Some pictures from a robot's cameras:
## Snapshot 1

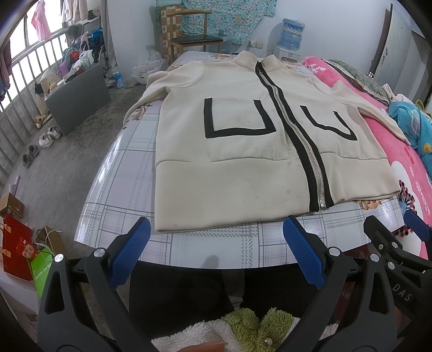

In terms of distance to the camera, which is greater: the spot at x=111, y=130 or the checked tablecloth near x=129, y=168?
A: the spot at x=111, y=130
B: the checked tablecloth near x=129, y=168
A
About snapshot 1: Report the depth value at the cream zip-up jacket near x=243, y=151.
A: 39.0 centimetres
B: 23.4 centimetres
B
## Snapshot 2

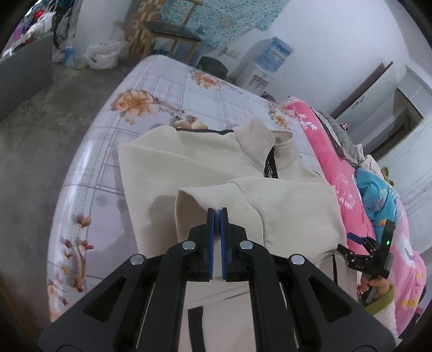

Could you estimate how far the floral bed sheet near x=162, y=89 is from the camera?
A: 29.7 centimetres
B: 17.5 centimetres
A
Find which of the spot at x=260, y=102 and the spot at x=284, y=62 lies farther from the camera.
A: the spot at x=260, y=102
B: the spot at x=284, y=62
B
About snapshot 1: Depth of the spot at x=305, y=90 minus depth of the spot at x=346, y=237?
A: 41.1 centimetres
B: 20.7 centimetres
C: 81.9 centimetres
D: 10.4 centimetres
B
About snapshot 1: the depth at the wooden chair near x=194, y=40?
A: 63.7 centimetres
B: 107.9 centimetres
B
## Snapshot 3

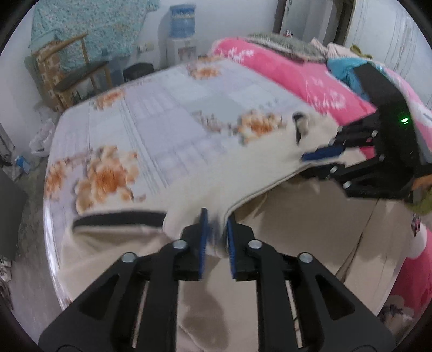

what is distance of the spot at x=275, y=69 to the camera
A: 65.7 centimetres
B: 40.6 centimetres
B
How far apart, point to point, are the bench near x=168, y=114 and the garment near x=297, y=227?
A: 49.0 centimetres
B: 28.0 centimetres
B
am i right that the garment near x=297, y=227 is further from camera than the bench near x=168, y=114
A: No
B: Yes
A
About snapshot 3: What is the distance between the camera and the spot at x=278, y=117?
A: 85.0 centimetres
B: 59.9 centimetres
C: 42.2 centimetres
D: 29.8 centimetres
D
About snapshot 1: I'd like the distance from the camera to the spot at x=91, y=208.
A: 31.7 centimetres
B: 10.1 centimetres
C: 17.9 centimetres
C
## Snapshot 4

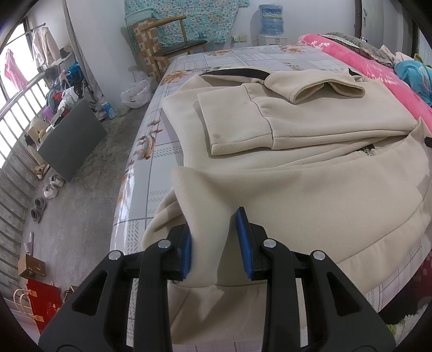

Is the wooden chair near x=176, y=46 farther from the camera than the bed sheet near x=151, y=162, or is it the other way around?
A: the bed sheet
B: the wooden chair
B
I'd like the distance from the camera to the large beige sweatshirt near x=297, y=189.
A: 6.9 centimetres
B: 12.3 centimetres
B
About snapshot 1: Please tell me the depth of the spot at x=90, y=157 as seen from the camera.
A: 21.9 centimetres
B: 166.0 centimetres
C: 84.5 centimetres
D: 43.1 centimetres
C
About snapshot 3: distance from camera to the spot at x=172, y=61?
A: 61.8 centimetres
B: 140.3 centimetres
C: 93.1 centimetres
B
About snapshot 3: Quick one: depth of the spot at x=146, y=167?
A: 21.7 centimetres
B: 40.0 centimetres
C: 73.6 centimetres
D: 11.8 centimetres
A
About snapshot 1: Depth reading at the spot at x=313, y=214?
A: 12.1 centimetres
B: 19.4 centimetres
B
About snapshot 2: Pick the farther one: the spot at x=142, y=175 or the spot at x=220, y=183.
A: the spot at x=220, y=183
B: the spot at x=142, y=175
A
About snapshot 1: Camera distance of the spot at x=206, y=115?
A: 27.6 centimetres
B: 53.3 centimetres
A
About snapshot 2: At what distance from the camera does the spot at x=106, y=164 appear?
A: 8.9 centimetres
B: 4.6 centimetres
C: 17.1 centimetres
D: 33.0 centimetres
C
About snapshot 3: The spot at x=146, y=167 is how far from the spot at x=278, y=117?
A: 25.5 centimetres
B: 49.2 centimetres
A
